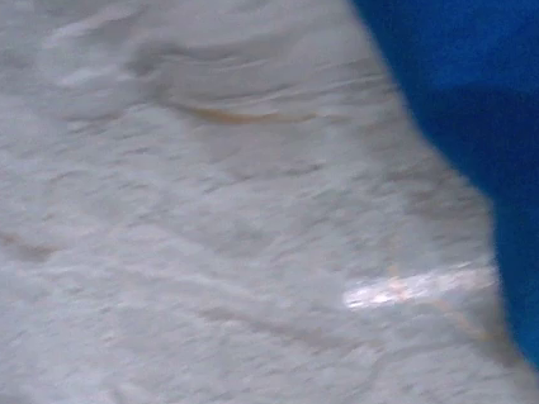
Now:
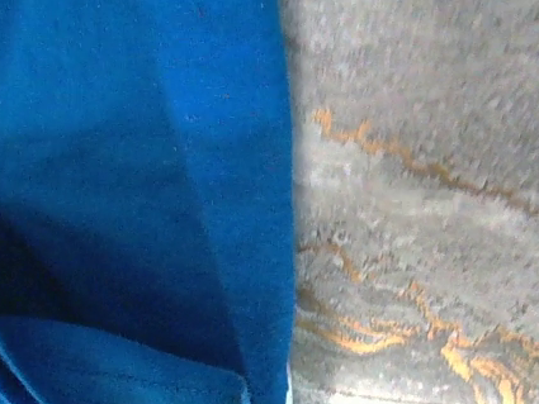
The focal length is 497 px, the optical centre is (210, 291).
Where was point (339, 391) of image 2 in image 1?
out of view
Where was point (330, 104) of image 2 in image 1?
out of view
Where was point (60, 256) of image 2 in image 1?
out of view
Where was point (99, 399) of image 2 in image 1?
out of view
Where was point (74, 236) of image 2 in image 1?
out of view
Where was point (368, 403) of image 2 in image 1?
out of view
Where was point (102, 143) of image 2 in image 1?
out of view
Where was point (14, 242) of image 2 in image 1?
out of view
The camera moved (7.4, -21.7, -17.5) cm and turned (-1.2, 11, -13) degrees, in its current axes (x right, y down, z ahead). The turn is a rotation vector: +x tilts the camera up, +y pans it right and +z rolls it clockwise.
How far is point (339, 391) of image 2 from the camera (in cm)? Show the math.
Same point in image 1: out of view, so can't triangulate
Estimated depth ≈ 14.2 cm
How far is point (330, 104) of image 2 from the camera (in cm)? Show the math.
Same point in image 1: out of view, so can't triangulate
Estimated depth ≈ 11.1 cm
